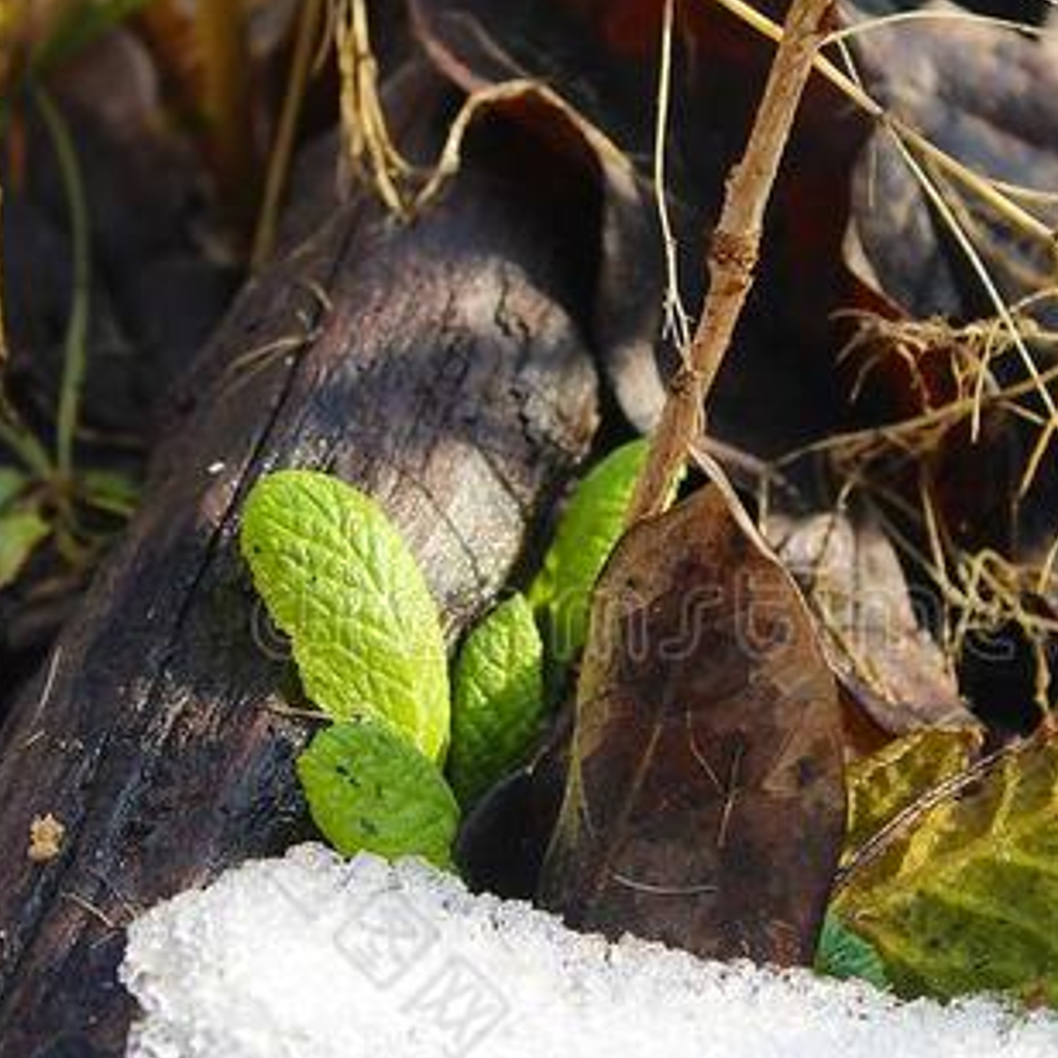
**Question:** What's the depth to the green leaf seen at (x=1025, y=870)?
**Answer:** 51.6 cm

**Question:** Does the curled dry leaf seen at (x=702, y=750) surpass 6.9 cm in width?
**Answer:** No

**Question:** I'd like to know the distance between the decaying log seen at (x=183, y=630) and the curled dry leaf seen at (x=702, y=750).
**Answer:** 8.6 cm

